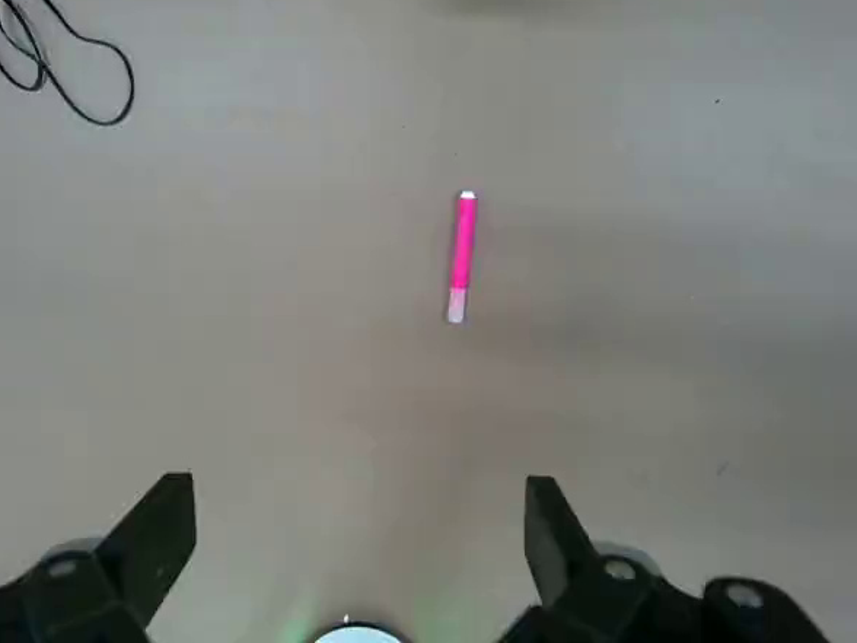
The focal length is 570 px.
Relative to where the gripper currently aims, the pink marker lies 69mm right and 42mm up.
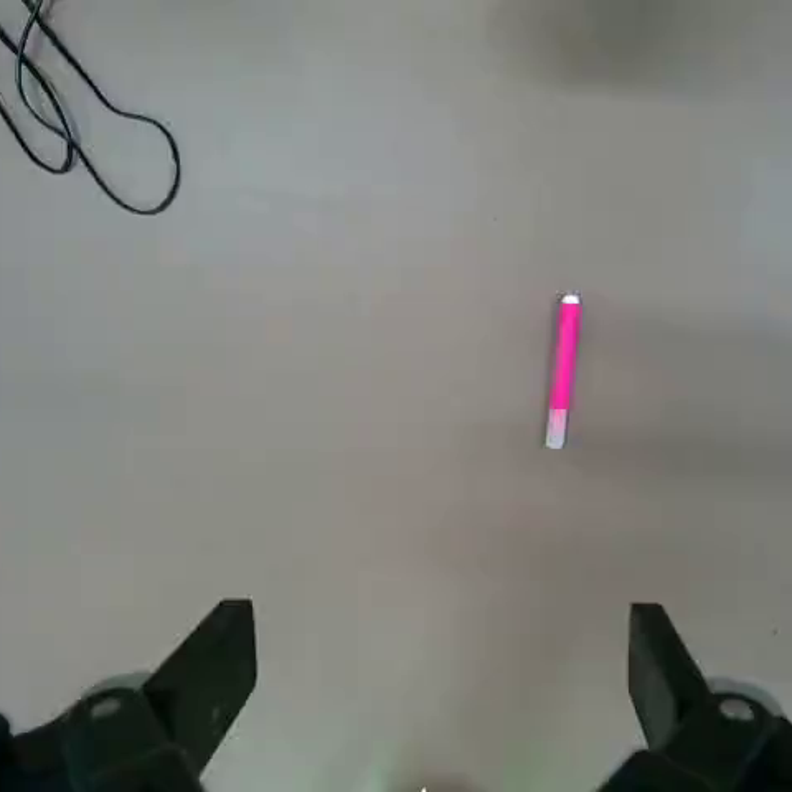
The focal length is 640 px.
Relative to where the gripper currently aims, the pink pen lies 72mm right and 29mm up.
